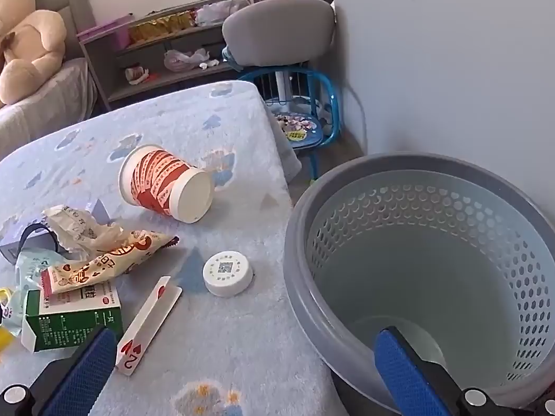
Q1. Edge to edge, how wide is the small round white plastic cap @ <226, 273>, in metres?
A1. 0.038 m

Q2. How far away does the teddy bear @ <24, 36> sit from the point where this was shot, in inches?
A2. 44.4 in

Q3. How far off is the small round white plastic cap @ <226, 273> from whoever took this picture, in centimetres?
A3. 25.0 cm

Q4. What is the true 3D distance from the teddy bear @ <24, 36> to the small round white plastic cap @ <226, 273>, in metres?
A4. 1.786 m

